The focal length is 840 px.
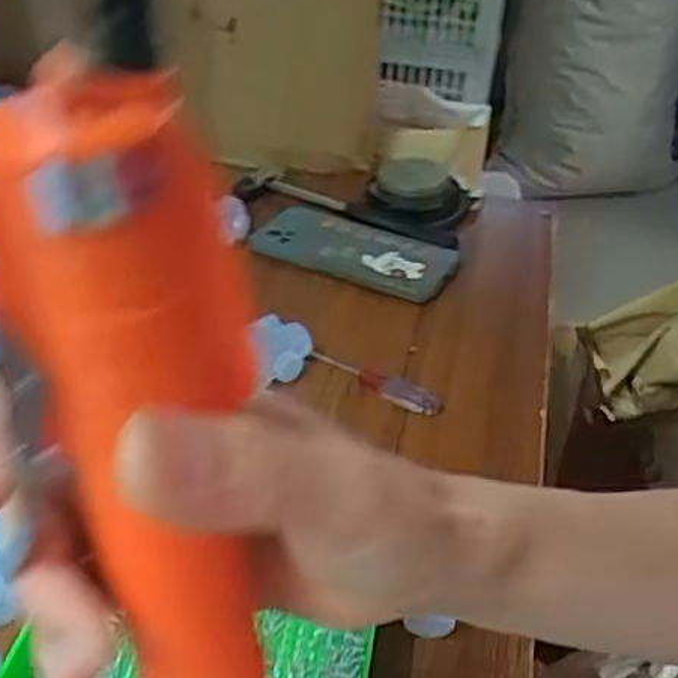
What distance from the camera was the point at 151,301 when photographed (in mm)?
153

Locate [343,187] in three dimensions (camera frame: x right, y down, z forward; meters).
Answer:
(0.005, -0.152, 0.847)

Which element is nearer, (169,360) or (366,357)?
(169,360)

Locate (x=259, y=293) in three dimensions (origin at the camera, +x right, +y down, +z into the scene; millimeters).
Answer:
(-64, -36, 683)

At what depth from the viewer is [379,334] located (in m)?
0.665

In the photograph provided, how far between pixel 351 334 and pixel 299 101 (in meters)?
0.458

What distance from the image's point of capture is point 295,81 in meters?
0.991

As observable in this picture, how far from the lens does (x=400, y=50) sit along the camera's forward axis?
2183 mm

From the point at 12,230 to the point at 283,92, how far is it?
3.007 ft

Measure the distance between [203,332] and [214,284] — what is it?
10mm

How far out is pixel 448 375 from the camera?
0.549 meters

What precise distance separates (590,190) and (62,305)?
262.8 centimetres

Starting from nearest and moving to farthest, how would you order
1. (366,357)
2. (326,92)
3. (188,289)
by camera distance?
(188,289), (366,357), (326,92)

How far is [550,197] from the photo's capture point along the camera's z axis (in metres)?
2.463

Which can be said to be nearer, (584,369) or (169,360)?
(169,360)

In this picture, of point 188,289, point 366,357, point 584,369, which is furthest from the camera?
point 584,369

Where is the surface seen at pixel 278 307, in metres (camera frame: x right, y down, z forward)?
(-0.049, -0.026, 0.688)

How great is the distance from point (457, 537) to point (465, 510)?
0.010 metres

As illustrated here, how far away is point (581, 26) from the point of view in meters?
2.287

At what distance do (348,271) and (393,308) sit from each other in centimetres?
4.9

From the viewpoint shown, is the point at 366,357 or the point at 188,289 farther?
the point at 366,357

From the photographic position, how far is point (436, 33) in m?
2.308

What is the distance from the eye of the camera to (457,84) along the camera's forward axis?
2.597m
